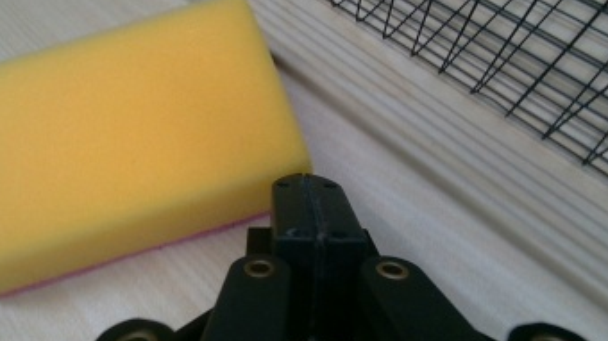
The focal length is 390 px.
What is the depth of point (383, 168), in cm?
13.0
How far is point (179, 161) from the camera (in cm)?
10.6
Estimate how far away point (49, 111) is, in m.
0.118
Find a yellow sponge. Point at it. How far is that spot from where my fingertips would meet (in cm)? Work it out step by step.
Where the fingertips would meet: pixel (294, 199), depth ≈ 11.2 cm
Yellow sponge: pixel (115, 141), depth ≈ 11.1 cm
Forward = object depth - fingertip depth = 11.1 - 11.2 = -0.1 cm
Right of the fingertips ≈ -5.1 cm
Down from the fingertips ≈ -1.6 cm
Distance = √(forward² + right² + down²) = √((-0.1)² + (-5.1)² + (-1.6)²) = 5.3 cm
